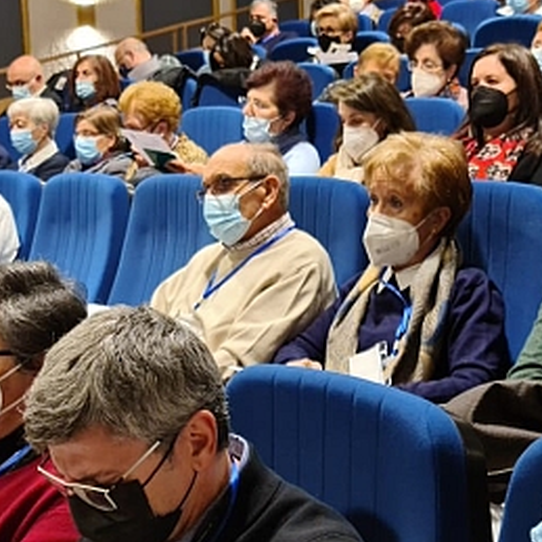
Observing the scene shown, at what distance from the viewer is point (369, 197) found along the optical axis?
7.53 ft

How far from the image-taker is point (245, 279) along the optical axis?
2339 mm

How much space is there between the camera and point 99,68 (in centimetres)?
538

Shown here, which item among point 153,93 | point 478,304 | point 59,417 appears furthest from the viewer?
point 153,93

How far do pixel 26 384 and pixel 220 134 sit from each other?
2.69 meters

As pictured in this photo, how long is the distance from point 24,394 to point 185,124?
2.87 m

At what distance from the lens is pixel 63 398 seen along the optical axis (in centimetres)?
114

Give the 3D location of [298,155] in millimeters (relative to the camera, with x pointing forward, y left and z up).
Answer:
(3436, -86, 364)

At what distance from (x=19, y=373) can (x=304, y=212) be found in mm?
1125

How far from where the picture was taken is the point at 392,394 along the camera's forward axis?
4.17 feet

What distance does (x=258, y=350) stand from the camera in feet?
7.16

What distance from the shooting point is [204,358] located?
1.18 metres

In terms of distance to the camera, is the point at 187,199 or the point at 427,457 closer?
the point at 427,457

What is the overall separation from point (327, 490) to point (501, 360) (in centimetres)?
69

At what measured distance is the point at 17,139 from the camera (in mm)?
4567

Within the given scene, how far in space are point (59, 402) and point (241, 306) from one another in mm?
1180

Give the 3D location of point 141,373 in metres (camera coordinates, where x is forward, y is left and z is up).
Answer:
(1.13, 0.13, -0.11)

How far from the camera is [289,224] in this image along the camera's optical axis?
2426 mm

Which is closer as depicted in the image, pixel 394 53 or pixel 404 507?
pixel 404 507

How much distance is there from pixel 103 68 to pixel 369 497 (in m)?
4.42

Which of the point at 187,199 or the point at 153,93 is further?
the point at 153,93

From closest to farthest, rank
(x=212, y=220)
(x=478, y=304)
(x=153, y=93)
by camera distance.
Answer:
1. (x=478, y=304)
2. (x=212, y=220)
3. (x=153, y=93)

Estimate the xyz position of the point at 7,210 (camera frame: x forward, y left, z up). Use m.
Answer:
(3.40, 0.82, 0.19)
